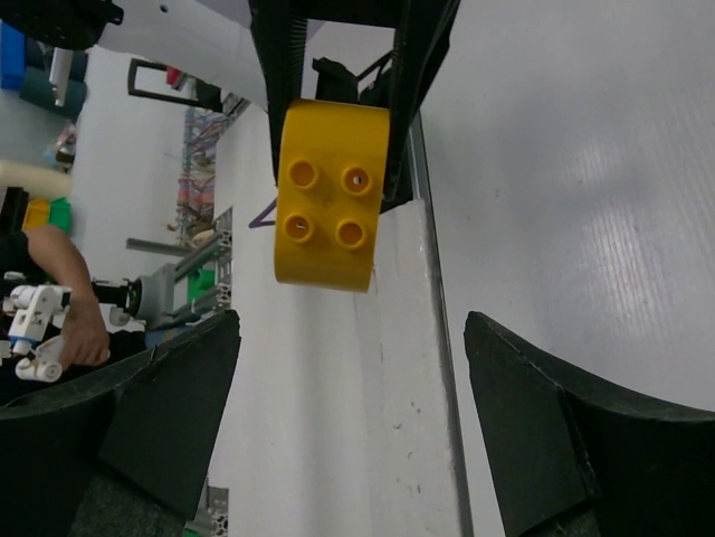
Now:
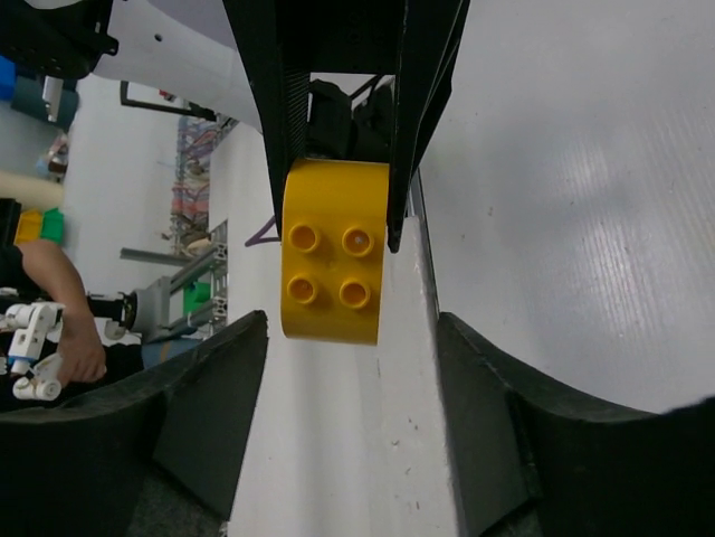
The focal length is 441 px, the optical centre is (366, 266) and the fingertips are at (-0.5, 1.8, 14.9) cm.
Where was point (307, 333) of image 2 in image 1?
[301, 278]
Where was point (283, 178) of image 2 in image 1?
[282, 114]
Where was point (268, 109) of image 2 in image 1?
[270, 40]
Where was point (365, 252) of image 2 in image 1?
[364, 191]
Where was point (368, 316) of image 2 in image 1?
[363, 257]
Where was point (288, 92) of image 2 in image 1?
[291, 25]
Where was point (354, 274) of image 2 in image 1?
[352, 214]
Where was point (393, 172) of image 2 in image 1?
[394, 115]
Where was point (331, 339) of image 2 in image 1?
[325, 285]
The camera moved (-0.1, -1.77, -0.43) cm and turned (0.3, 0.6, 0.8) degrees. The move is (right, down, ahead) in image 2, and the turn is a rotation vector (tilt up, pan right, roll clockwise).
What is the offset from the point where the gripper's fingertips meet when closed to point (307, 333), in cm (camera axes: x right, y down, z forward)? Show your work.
Same point in image 1: (301, 278)
Lens distortion: small
Without the rotation = (301, 278) rotated by (-0.3, -0.6, -0.8) degrees = (296, 281)
Disparity in y = 281 - 333 = -52 px
Pixels from centre = 281 - 266 = 15 px
Depth = (focal length × move down - pixels from centre × move ahead) / disparity = (441 × (-1.77) - 15 × (-0.43)) / (-52) = (-780.57 - (-6.45)) / (-52) = -774.12 / (-52) = 14.9 cm
Right of the camera = (x - centre x) × depth / focal length = (307 - 366) × 14.9 / 441 = -2.0 cm
Down from the camera = (y - centre y) × depth / focal length = (333 - 266) × 14.9 / 441 = 2.3 cm
From the fingertips = (right, down, depth) - fingertips = (-2.0, 2.3, 14.9) - (-0.5, 1.8, 14.9) = (-1.5, 0.5, 0.0) cm
Between the fingers? yes
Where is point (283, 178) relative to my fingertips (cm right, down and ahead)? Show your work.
Same point in image 1: (282, 114)
Lens distortion: small
Without the rotation = (282, 114) rotated by (-0.3, -0.6, -0.8) degrees = (275, 117)
Disparity in y = 117 - 178 = -61 px
Pixels from centre = 117 - 266 = -149 px
Depth = (focal length × move down - pixels from centre × move ahead) / disparity = (441 × (-1.77) - (-149) × (-0.43)) / (-61) = (-780.57 - 64.07) / (-61) = -844.64 / (-61) = 13.8 cm
Right of the camera = (x - centre x) × depth / focal length = (283 - 366) × 13.8 / 441 = -2.6 cm
Down from the camera = (y - centre y) × depth / focal length = (178 - 266) × 13.8 / 441 = -2.8 cm
From the fingertips = (right, down, depth) - fingertips = (-2.6, -2.8, 13.8) - (-0.5, 1.8, 14.9) = (-2.1, -4.6, -1.1) cm
Between the fingers? no
